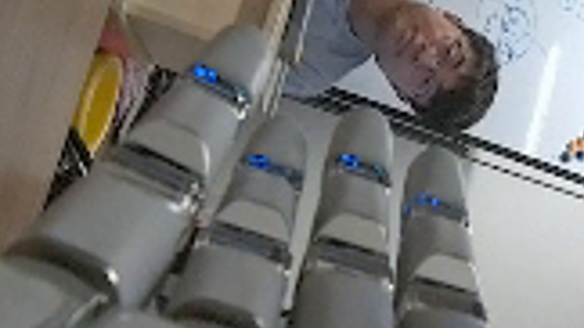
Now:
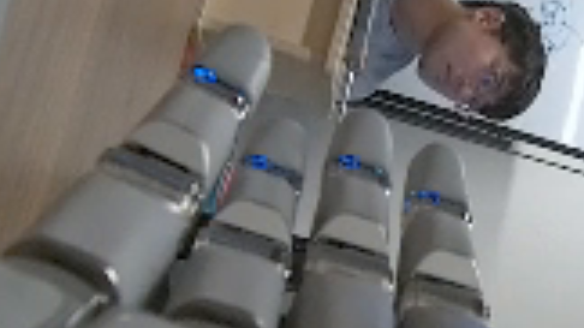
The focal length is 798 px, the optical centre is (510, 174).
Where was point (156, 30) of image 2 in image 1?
[64, 11]
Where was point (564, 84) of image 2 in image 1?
[525, 93]
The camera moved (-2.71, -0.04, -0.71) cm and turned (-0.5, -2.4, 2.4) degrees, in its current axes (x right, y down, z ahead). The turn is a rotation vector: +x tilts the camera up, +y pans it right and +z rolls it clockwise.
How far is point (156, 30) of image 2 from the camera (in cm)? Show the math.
Same point in image 1: (64, 11)
Lens distortion: small, but non-square pixels can throw off triangulation
Estimated depth ≈ 44.1 cm
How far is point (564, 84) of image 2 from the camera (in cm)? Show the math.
Same point in image 1: (525, 93)
Lens distortion: small, but non-square pixels can throw off triangulation
Estimated depth ≈ 210.6 cm
